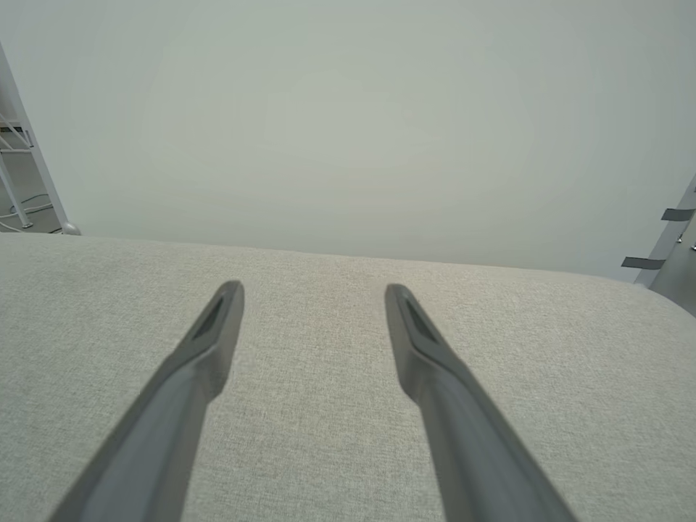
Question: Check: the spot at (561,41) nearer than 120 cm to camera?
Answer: Yes

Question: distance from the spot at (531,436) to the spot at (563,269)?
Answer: Close to 51.5 cm.

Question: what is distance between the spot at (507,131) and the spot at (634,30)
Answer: approx 19.0 cm

